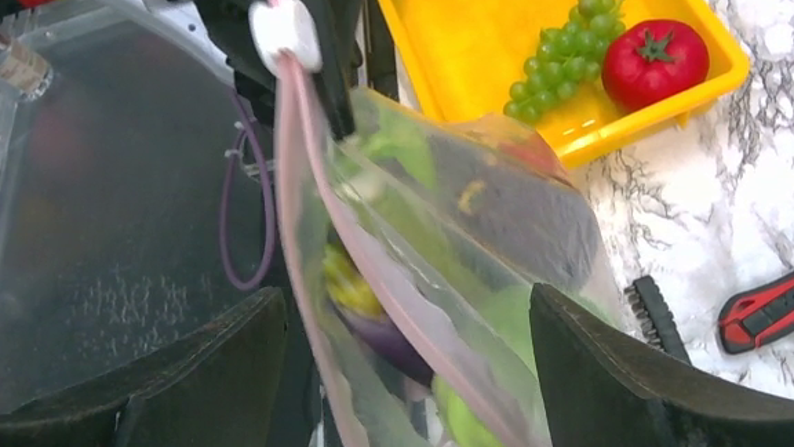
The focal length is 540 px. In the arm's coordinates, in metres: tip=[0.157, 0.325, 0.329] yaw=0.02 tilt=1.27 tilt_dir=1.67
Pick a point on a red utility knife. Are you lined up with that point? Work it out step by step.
Red utility knife: at (762, 315)
Where the gripper would land if lowered straight down: (406, 296)
Offset right in the picture ≈ 0.180 m
Offset up in the picture ≈ 0.045 m (measured parallel to the ground, though from here the point appears below the landing spot)
Picture right, in the arm's axes = (cos(yaw), sin(yaw)) = (cos(0.02), sin(0.02)) = (1.000, 0.020)
Picture up, in the arm's axes = (-sin(yaw), cos(yaw)) = (-0.020, 1.000)
Move = offset right × picture right + offset up × picture up = 0.180 × (1.000, 0.020) + 0.045 × (-0.020, 1.000) = (0.179, 0.049) m
Goal = tip + move = (0.157, 0.325) + (0.179, 0.049) = (0.336, 0.374) m
Distance to move = √(0.179² + 0.049²) = 0.186 m
Lined up (within 0.02 m)? 0.186 ≥ 0.02, so no
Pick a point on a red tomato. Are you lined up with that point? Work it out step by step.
Red tomato: at (659, 60)
Where the gripper would land if lowered straight down: (406, 296)
Offset right in the picture ≈ 0.135 m
Offset up in the picture ≈ 0.240 m
Picture right, in the arm's axes = (cos(yaw), sin(yaw)) = (cos(0.02), sin(0.02)) = (1.000, 0.020)
Picture up, in the arm's axes = (-sin(yaw), cos(yaw)) = (-0.020, 1.000)
Move = offset right × picture right + offset up × picture up = 0.135 × (1.000, 0.020) + 0.240 × (-0.020, 1.000) = (0.130, 0.243) m
Goal = tip + move = (0.157, 0.325) + (0.130, 0.243) = (0.287, 0.568) m
Distance to move = √(0.130² + 0.243²) = 0.276 m
Lined up (within 0.02 m)? 0.276 ≥ 0.02, so no
